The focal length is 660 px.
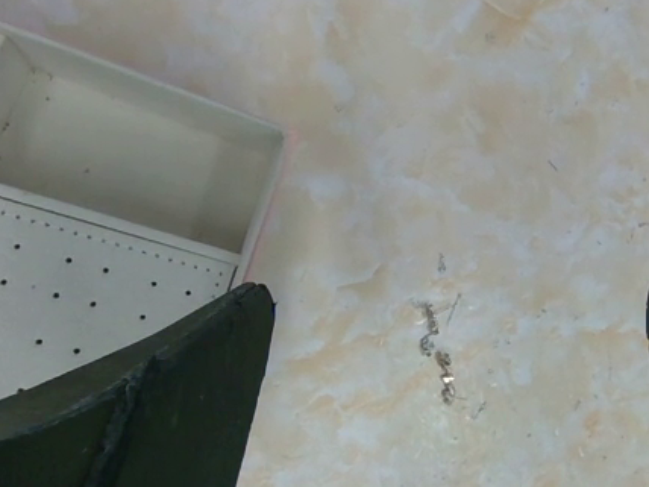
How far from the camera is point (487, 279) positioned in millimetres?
356

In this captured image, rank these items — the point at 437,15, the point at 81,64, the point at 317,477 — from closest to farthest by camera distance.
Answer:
1. the point at 81,64
2. the point at 317,477
3. the point at 437,15

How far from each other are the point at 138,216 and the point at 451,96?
0.578 ft

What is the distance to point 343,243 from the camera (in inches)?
13.45

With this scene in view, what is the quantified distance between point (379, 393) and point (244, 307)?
21.6cm

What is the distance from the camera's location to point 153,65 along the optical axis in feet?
1.08

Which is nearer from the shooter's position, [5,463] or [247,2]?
[5,463]

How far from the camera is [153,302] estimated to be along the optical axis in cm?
25.0

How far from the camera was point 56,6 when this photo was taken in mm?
322

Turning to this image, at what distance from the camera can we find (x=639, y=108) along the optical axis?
382 millimetres

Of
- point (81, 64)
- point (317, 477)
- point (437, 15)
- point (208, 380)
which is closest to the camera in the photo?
point (208, 380)

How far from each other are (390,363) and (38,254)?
172 mm

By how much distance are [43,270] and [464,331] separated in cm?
20.4

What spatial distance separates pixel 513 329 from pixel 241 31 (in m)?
0.21

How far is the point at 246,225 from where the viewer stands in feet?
0.96

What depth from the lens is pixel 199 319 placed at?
12.8 centimetres

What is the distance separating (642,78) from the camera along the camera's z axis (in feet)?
1.26

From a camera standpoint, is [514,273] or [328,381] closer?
[328,381]

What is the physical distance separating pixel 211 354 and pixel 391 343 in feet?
0.76

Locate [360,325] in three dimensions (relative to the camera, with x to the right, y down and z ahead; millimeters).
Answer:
(19, 42, 341)

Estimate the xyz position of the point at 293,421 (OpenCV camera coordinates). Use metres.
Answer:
(-0.013, 0.086, 0.332)

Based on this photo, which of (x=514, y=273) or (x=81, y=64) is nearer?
(x=81, y=64)

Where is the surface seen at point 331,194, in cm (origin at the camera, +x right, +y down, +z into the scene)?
(0.5, -2.5, 34.1)
